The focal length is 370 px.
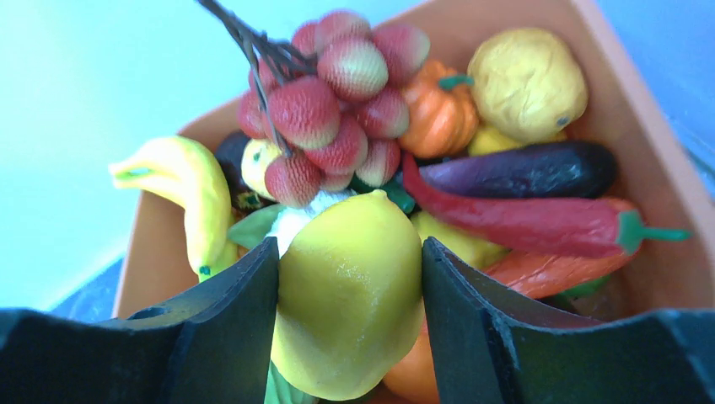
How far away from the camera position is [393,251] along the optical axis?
4.99 inches

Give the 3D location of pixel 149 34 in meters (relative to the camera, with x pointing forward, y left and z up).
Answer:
(0.400, 0.228, 0.188)

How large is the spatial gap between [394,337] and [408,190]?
0.15 m

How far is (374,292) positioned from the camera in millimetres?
119

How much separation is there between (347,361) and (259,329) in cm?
4.1

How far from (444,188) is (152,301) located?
0.873 ft

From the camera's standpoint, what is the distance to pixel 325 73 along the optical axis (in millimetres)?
207

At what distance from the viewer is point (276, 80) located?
213mm

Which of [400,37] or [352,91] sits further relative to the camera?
[400,37]

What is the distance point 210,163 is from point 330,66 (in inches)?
5.75

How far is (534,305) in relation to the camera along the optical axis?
0.08 metres

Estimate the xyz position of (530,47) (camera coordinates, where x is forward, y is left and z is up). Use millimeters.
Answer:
(225, -109, 97)

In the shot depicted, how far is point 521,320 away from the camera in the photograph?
0.224 ft

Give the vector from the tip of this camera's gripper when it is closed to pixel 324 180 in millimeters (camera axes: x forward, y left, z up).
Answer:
(92, 19, 32)

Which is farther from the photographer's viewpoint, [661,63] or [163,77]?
[163,77]

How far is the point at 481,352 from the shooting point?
0.07 m

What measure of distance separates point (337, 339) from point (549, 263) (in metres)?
0.15

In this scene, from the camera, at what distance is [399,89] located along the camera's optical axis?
0.24 meters

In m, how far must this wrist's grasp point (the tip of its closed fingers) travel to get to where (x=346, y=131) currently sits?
0.09

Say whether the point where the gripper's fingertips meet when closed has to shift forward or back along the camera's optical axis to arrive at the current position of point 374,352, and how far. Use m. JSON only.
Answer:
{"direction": "back", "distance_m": 0.026}

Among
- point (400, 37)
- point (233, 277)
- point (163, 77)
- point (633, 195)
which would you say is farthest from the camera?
point (163, 77)

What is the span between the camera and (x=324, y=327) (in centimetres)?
12.2

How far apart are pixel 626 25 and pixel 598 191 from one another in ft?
0.71

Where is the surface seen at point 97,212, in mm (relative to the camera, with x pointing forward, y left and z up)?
(565, 404, -14)

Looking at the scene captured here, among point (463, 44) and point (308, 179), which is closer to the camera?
point (308, 179)

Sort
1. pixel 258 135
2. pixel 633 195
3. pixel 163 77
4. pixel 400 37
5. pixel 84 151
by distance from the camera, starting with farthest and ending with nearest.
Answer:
pixel 84 151 → pixel 163 77 → pixel 258 135 → pixel 400 37 → pixel 633 195

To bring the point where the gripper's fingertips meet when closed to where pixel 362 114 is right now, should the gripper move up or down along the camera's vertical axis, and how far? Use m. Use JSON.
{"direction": "up", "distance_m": 0.072}
